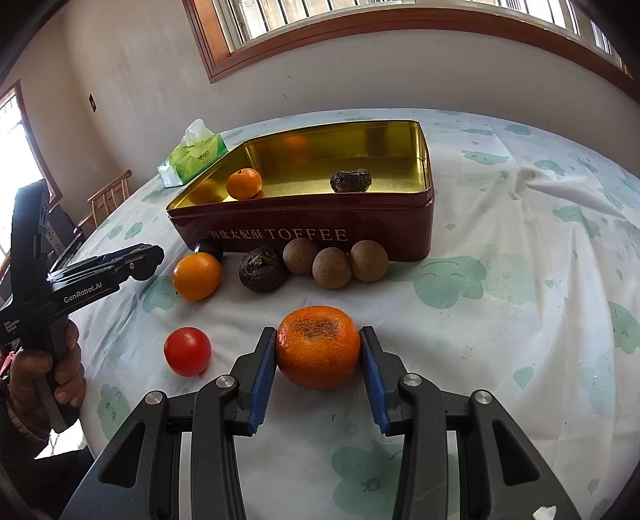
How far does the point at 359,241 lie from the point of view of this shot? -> roughly 152 millimeters
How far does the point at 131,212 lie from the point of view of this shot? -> roughly 424 millimeters
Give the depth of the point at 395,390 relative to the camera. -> roughly 71 millimeters
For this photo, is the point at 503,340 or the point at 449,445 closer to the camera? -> the point at 449,445
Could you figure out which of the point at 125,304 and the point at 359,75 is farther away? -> the point at 359,75
